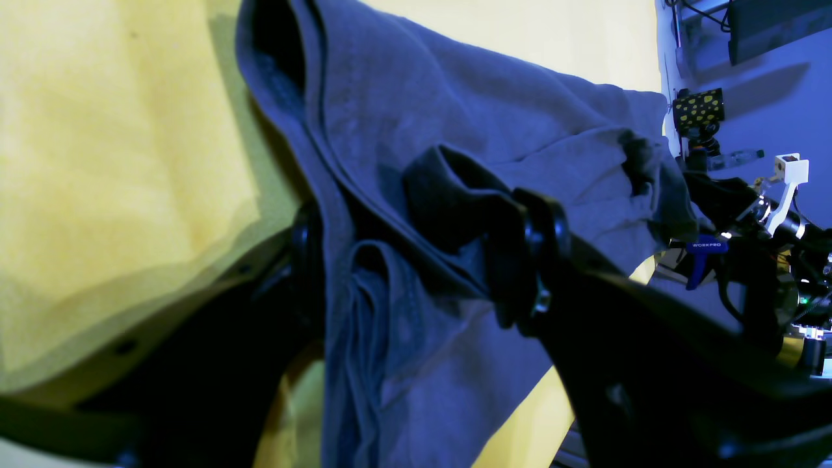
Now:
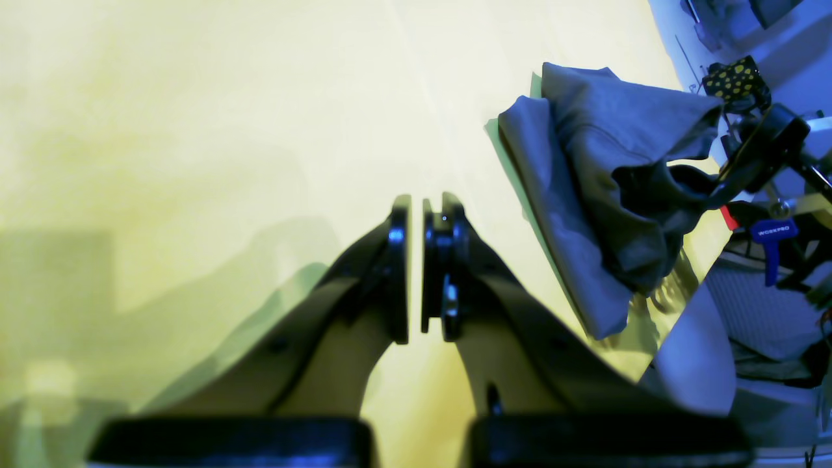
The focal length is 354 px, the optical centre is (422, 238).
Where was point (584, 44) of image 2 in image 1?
[638, 23]
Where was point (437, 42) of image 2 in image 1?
out of view
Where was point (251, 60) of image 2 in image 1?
out of view
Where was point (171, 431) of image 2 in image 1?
on the gripper
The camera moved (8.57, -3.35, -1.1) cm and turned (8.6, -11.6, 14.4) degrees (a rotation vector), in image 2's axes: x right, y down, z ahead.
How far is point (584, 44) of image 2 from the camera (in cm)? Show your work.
Match in image 1: (638, 23)
Lens distortion: small
Corrected for the turn = (638, 23) rotated by (-8.6, 11.6, -14.4) degrees = (663, 11)
Parallax in x = 663 - 584 = 79 px
Pixels from centre = 663 - 422 = 241 px
Depth = (focal length × move right - pixels from centre × move ahead) / parallax = (354 × 8.57 - 241 × (-1.1)) / 79 = (3033.78 - (-265.1)) / 79 = 3298.88 / 79 = 41.8 cm
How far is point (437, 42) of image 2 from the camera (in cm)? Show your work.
Match in image 1: out of view, so can't triangulate
Estimated depth ≈ 25.6 cm
